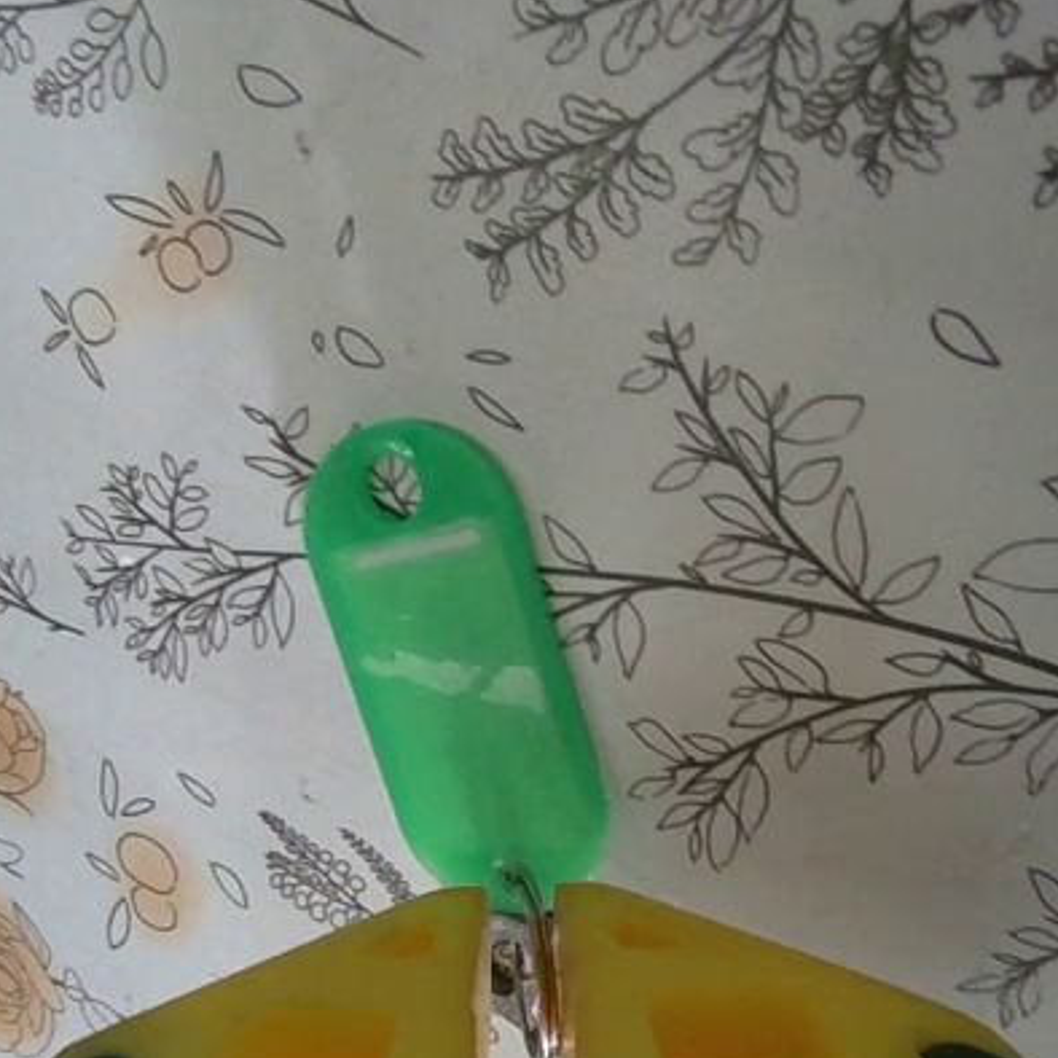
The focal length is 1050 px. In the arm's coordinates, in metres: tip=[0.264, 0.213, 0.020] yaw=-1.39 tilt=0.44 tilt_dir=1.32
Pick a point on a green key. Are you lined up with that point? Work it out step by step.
Green key: pixel (449, 669)
Spot straight below the gripper: (561, 877)
Error right in the picture ≈ -0.009 m
Error up in the picture ≈ 0.022 m
Picture right, in the arm's axes = (cos(yaw), sin(yaw)) = (cos(-1.39), sin(-1.39)) = (0.180, -0.984)
Picture up, in the arm's axes = (-sin(yaw), cos(yaw)) = (0.984, 0.180)
Move = error right × picture right + error up × picture up = -0.009 × (0.180, -0.984) + 0.022 × (0.984, 0.180) = (0.020, 0.013) m
Target = tip + move = (0.264, 0.213) + (0.020, 0.013) = (0.284, 0.226) m
Distance to move = √(0.020² + 0.013²) = 0.024 m
Lined up (within 0.02 m)? 0.024 ≥ 0.02, so no
